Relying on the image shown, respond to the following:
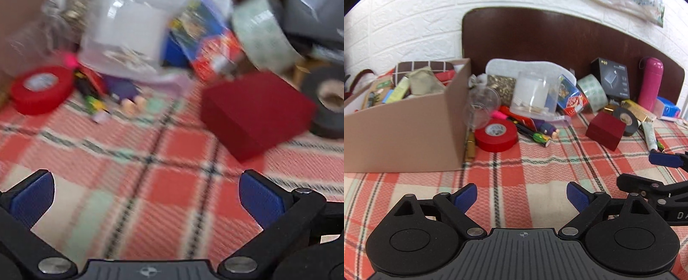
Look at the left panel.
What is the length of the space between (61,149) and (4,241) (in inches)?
8.22

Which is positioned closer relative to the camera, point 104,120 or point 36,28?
point 104,120

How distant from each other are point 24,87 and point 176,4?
0.205 m

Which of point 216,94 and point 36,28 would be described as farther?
point 36,28

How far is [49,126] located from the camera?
285mm

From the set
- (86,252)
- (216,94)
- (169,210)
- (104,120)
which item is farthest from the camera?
(104,120)

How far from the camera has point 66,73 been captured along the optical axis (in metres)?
0.332

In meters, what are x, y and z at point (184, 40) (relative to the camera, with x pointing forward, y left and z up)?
(0.350, -0.015, 0.114)

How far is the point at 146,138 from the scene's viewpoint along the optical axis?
0.904ft

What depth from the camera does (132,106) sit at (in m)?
0.302

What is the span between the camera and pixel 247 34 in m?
0.308

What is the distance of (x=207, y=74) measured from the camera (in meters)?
0.337

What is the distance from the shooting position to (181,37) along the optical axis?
0.351 m

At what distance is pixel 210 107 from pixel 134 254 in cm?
13.9

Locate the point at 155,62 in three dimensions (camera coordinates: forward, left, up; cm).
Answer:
(34.5, 1.8, 8.6)

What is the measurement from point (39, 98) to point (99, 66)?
0.230ft

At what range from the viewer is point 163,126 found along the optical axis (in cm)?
28.8

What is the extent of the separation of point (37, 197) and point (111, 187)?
12.6cm

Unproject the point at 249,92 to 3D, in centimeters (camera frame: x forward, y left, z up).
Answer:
(27.0, -6.8, 4.1)

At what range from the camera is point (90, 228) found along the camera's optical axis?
0.669 ft

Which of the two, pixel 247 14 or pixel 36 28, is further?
pixel 36 28

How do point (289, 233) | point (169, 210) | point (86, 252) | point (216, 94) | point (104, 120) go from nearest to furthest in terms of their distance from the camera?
point (289, 233) < point (86, 252) < point (169, 210) < point (216, 94) < point (104, 120)

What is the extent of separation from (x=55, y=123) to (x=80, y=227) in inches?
4.89
